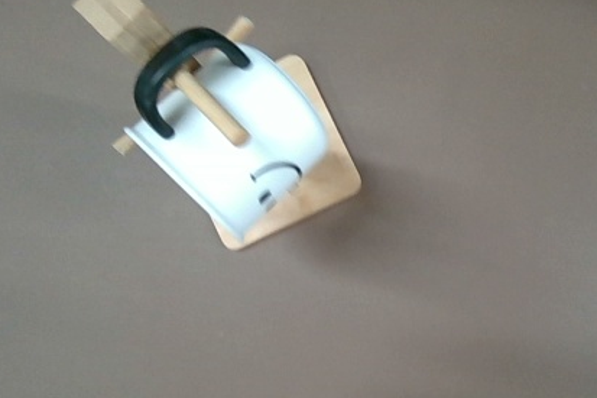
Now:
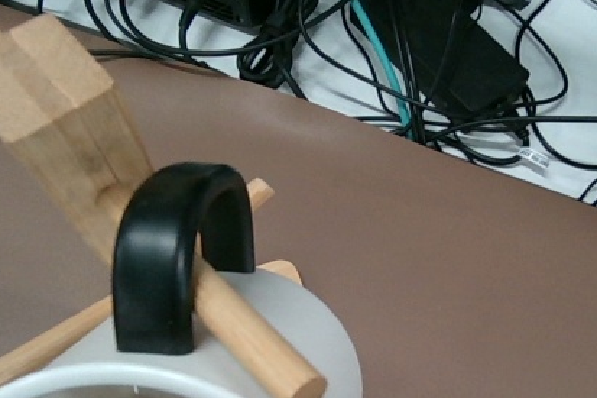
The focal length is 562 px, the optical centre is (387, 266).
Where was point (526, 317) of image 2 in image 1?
[490, 79]
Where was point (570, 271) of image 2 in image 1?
[528, 35]
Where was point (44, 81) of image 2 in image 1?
out of view
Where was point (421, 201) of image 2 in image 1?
out of view
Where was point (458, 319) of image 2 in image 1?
[434, 86]
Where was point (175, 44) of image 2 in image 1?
out of view
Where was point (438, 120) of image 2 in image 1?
out of view
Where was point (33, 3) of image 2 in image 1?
out of view
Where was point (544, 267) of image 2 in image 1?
[505, 34]
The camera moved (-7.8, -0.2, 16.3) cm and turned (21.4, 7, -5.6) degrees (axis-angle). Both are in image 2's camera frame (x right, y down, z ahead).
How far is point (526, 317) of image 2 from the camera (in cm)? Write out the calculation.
In image 1: (490, 79)
Lens distortion: small
With the camera's turn undone = (490, 79) rotated by (-21.4, -7, 5.6) degrees = (423, 303)
Parallax in x = 423 - 526 = -103 px
Pixels from centre = 423 - 387 = 36 px
Depth = (focal length · move right - pixels from centre · move ahead) / parallax = (562 · (-7.8) - 36 · 16.3) / (-103) = (-4383.6 - 586.8) / (-103) = -4970.4 / (-103) = 48.3 cm
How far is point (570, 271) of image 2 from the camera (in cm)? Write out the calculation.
In image 1: (528, 35)
Lens distortion: small
With the camera's turn undone = (528, 35) rotated by (-21.4, -7, 5.6) degrees = (459, 269)
Parallax in x = 459 - 570 = -111 px
Pixels from centre = 459 - 387 = 72 px
Depth = (focal length · move right - pixels from centre · move ahead) / parallax = (562 · (-7.8) - 72 · 16.3) / (-111) = (-4383.6 - 1173.6) / (-111) = -5557.2 / (-111) = 50.1 cm
